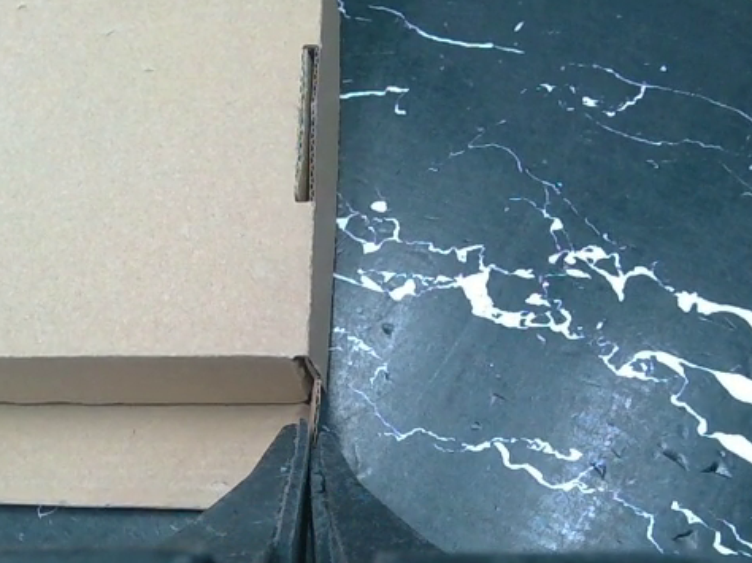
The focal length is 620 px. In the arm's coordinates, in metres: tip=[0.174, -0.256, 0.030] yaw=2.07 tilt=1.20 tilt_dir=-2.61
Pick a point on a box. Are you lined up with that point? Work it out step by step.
Box: at (78, 178)
Going straight down, the gripper lands at: (314, 461)
Offset right in the picture ≈ -0.059 m
Offset up in the picture ≈ 0.069 m
Picture right, in the arm's axes = (cos(yaw), sin(yaw)) = (cos(2.07), sin(2.07)) = (-0.479, 0.878)
Picture up, in the arm's axes = (-sin(yaw), cos(yaw)) = (-0.878, -0.479)
Move = offset right × picture right + offset up × picture up = -0.059 × (-0.479, 0.878) + 0.069 × (-0.878, -0.479) = (-0.032, -0.085) m
New position = tip + move = (0.174, -0.256) + (-0.032, -0.085) = (0.142, -0.341) m
Length of the move = √((-0.032)² + (-0.085)²) = 0.091 m
Lined up (within 0.02 m)? 0.091 ≥ 0.02, so no
